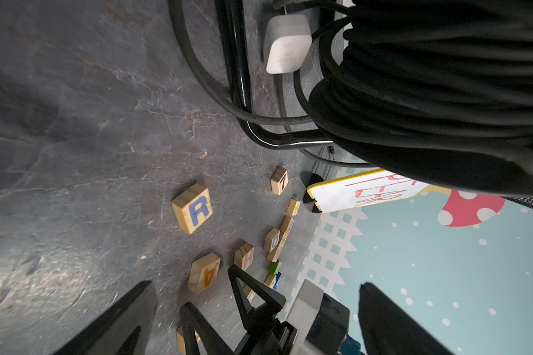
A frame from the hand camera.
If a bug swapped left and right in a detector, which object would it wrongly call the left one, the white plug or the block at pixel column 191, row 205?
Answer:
The white plug
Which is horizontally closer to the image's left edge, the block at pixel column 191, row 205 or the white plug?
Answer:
The block
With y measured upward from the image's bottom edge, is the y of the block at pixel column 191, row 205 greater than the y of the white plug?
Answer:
No
